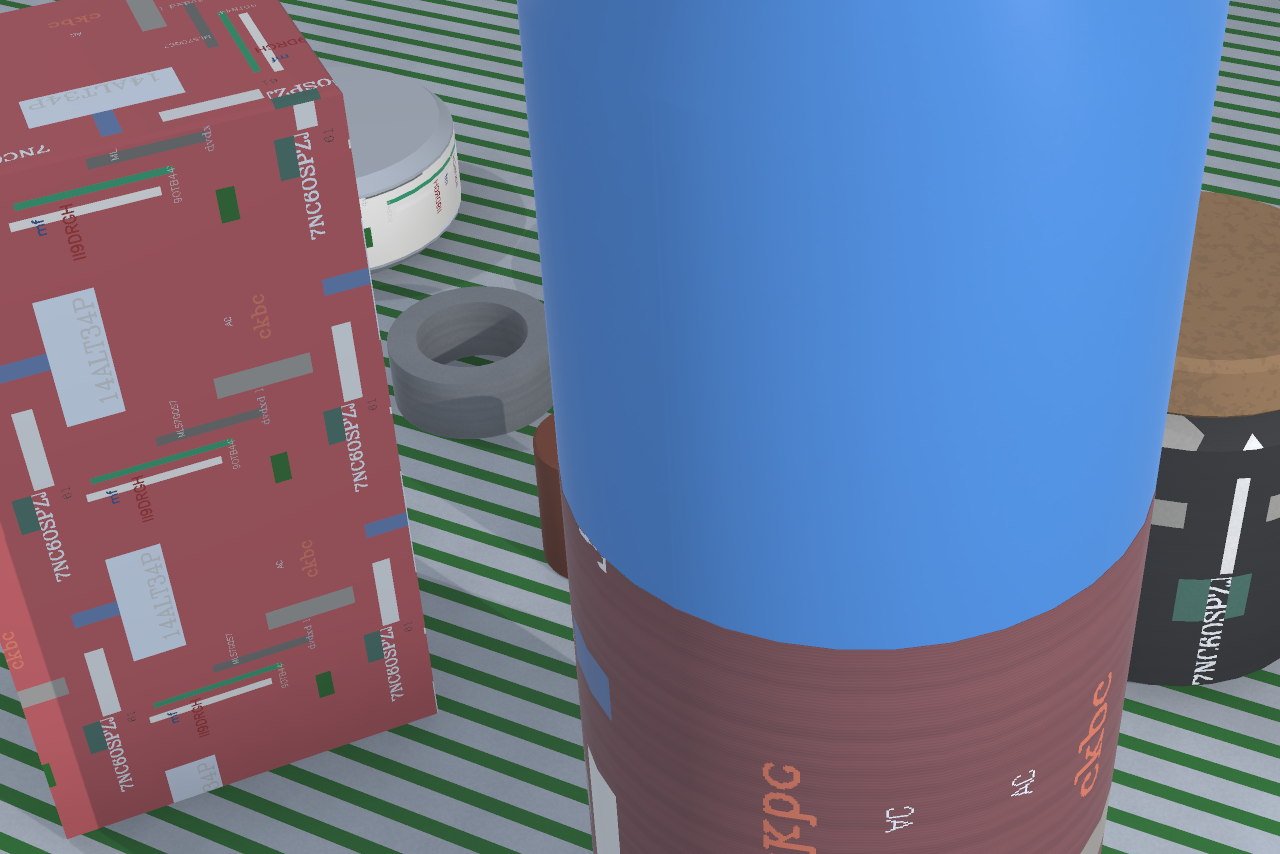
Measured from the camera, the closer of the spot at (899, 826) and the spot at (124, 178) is the spot at (899, 826).
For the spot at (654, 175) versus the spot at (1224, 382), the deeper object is the spot at (1224, 382).
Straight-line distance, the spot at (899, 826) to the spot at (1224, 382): 0.164 m.
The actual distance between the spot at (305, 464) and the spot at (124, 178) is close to 0.078 m.
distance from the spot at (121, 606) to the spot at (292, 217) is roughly 0.095 m
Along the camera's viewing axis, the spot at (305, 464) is 0.408 m out.
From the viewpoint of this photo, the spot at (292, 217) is 0.374 m away.
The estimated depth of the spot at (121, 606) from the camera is 0.409 m.
